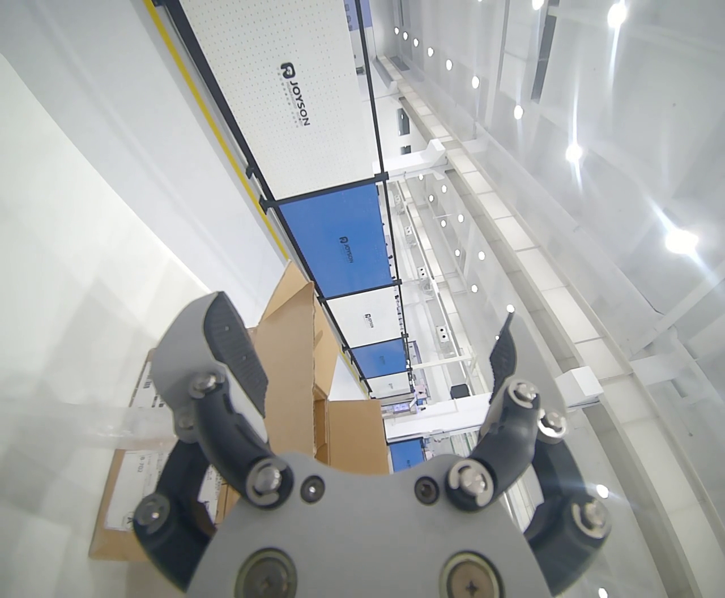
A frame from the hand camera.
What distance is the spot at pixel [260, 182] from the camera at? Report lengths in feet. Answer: 7.3ft
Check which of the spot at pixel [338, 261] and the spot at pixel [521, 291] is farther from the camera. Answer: the spot at pixel [521, 291]
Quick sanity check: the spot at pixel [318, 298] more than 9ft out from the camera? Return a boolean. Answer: true
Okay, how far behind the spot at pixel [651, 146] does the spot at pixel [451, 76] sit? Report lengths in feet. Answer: 11.8ft
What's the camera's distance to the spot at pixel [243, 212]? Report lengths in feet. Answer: 6.5ft
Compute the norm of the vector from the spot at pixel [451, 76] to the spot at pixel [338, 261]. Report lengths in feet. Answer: 22.8ft
